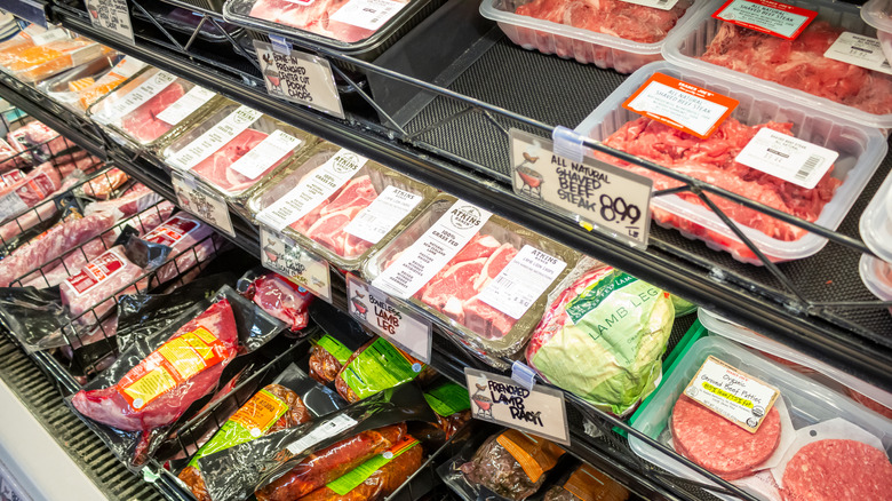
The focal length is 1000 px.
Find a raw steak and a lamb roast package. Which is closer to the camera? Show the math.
Raw steak: pixel (172, 366), depth ≈ 120.8 cm
Lamb roast package: pixel (471, 272), depth ≈ 100.1 cm
Compare the depths: 100.1 < 120.8
Answer: lamb roast package
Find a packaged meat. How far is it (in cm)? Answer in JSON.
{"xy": [737, 172], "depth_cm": 80.7}
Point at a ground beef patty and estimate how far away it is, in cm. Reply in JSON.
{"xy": [722, 439], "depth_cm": 89.8}
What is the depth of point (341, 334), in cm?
128.5
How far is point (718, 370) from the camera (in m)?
0.94
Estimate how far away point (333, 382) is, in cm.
129.0
